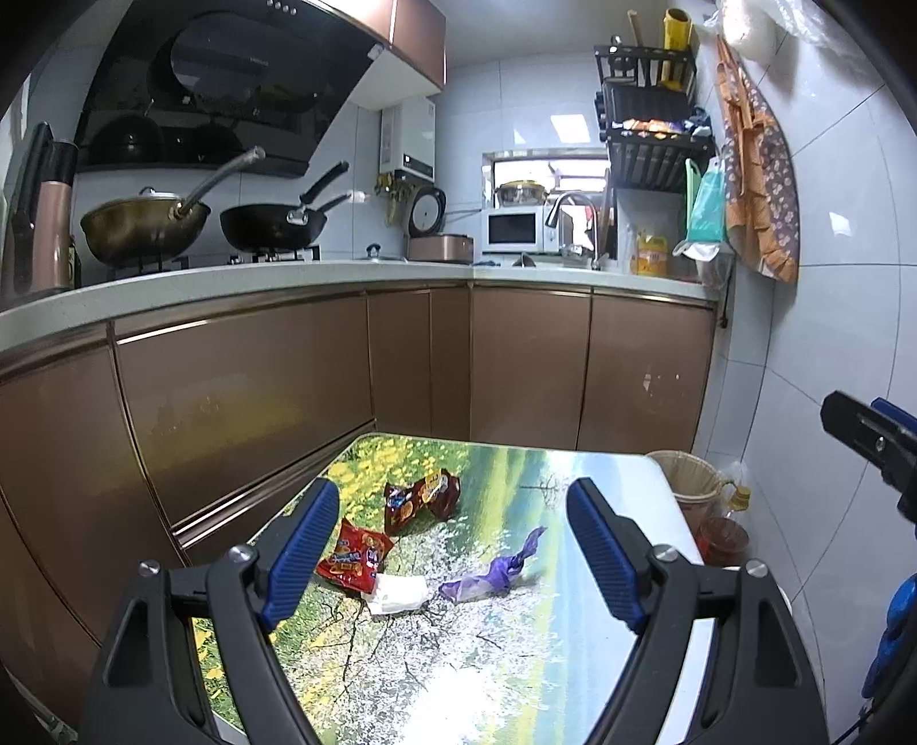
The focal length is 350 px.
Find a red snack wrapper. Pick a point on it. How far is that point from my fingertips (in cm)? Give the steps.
Where the fingertips would meet: at (453, 477), depth ≈ 13.1 cm
Red snack wrapper: at (437, 492), depth ≈ 44.8 cm
Ahead = object depth − fingertip depth = 44.8 − 13.1 = 31.7 cm
Right of the fingertips ≈ -2.1 cm
Down from the fingertips ≈ 10.5 cm
Straight-line distance = √(ahead² + right² + down²) = √(31.7² + (-2.1)² + 10.5²) = 33.5 cm
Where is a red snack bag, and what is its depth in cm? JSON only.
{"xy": [361, 549], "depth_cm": 33.6}
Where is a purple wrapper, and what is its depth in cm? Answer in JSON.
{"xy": [504, 567], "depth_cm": 33.5}
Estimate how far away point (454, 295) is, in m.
1.19
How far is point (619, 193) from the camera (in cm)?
139.1
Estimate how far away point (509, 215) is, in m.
1.66
